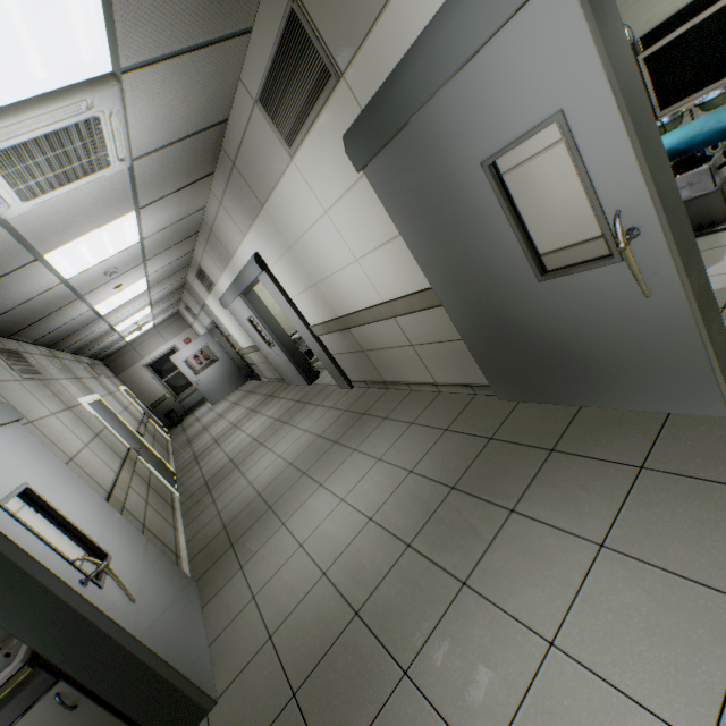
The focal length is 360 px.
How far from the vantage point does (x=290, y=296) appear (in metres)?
5.08

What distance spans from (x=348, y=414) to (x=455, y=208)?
10.3 ft

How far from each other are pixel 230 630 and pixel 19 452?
1981 mm

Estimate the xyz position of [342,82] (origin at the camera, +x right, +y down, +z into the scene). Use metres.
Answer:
(-0.13, -1.76, 2.28)

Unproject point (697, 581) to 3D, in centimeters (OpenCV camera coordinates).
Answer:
(130, 85, 141)

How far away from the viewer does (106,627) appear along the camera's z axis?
1978 mm

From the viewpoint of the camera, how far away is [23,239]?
3.04 metres

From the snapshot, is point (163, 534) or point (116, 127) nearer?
point (116, 127)

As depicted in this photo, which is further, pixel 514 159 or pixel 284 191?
pixel 284 191

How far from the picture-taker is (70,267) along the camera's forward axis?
4.07 m

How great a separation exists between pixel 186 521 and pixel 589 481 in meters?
5.01

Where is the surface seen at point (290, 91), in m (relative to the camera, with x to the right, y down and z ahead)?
(-0.52, -1.96, 2.62)

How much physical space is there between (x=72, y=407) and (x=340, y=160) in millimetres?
4849

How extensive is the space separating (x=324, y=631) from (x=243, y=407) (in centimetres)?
744

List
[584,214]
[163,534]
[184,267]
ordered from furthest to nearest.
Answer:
[184,267] → [163,534] → [584,214]

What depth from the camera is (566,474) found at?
214cm

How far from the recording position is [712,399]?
185 cm

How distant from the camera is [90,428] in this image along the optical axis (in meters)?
4.89

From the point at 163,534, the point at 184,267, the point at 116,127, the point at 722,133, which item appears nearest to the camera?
the point at 116,127

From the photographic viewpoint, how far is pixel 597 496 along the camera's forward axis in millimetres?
1922

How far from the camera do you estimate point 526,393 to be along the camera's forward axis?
2809mm

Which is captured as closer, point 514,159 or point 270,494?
point 514,159

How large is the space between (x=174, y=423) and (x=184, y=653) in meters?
12.4
